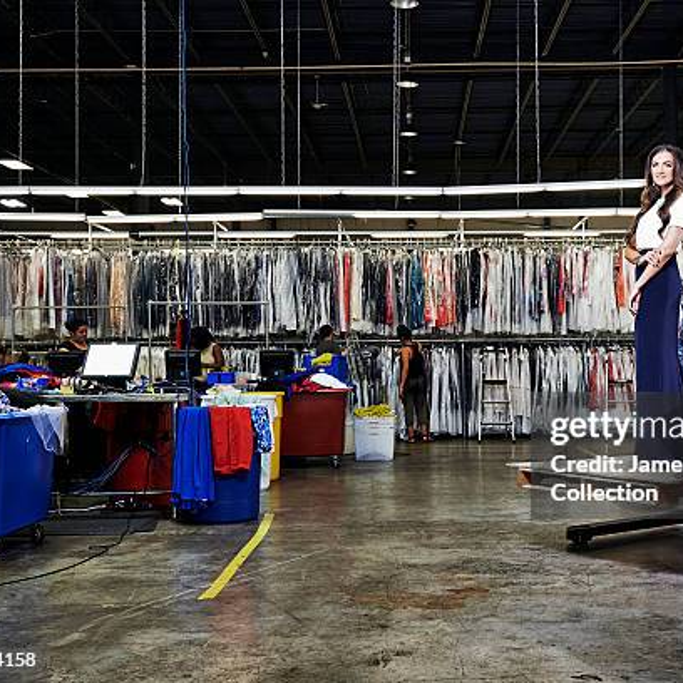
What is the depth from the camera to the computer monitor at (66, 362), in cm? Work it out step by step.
Edge pixels: (47, 364), (84, 363)
Physical size across the view ≈ 33.0 cm
Size in the image = √((84 - 47)² + (364 - 363)²) = 37 px
Focal length ≈ 990 px
Depth = focal length · physical size / size in the image = 990 · 33.0 / 37 = 883.0 cm
